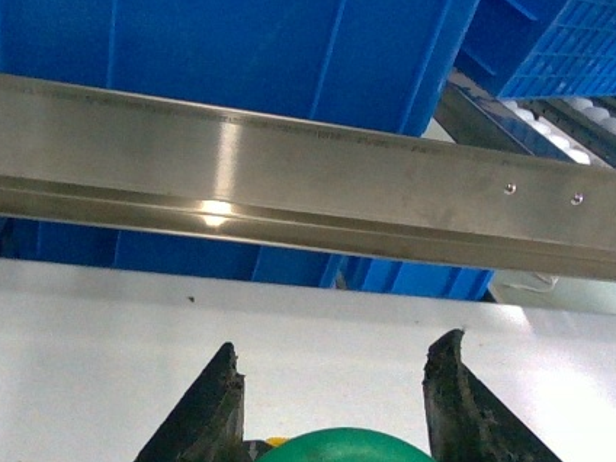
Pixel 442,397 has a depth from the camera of 8.6 cm.
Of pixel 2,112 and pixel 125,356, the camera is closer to pixel 2,112.
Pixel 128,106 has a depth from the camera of 33.7 cm.
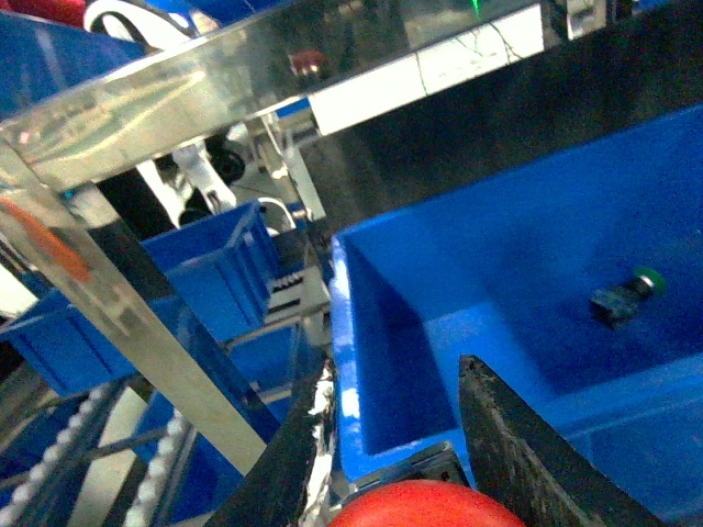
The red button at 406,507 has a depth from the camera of 6.5 cm.
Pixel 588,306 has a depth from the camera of 52.1 cm.
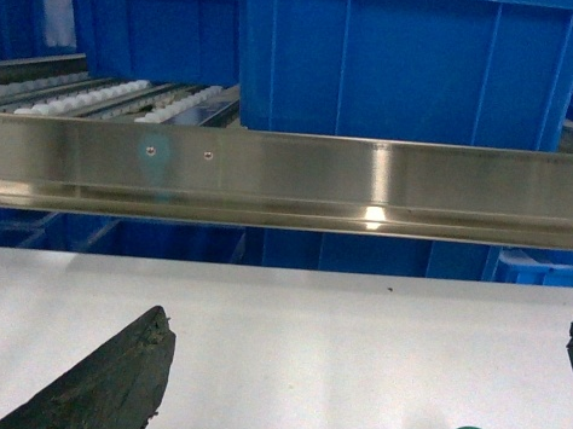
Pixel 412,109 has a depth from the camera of 44.9 cm.
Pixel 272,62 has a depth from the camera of 44.2 cm.
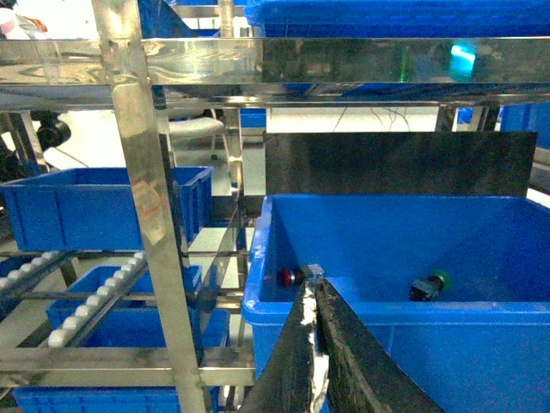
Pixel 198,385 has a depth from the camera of 47.4 cm.
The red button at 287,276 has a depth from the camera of 61.1 cm.
